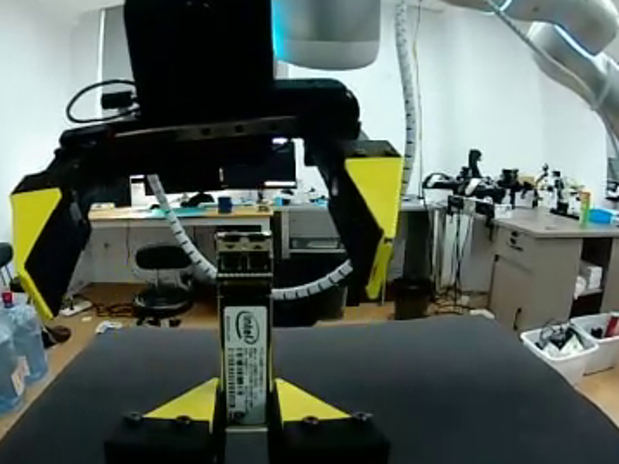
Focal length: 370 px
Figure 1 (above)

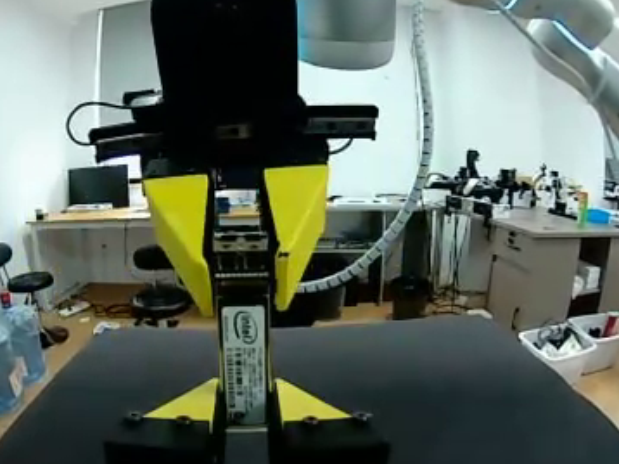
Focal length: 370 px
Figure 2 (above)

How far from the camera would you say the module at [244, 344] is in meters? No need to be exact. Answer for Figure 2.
0.1 metres

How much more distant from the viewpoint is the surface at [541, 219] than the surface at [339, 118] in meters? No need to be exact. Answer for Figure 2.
1.8 metres

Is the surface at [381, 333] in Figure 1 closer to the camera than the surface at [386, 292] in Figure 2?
Yes

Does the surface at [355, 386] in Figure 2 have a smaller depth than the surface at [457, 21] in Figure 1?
Yes

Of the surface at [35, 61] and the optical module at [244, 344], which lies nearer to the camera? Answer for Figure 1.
The optical module at [244, 344]

